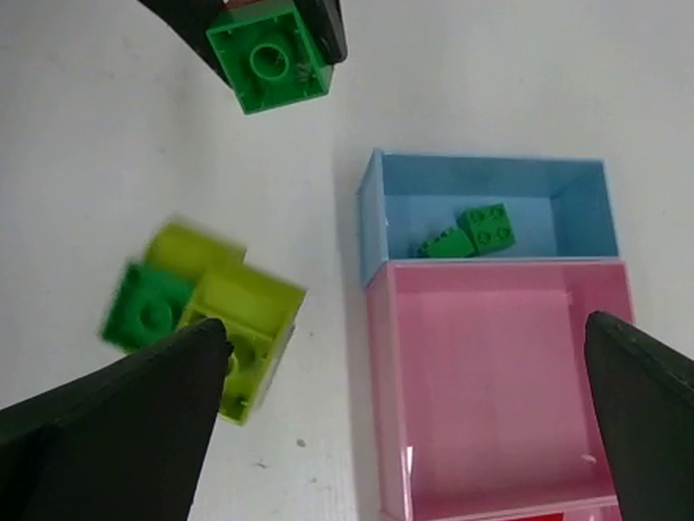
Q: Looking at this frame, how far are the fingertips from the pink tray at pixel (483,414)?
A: 304mm
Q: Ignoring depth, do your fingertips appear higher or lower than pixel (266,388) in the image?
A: higher
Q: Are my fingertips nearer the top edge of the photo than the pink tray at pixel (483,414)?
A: yes
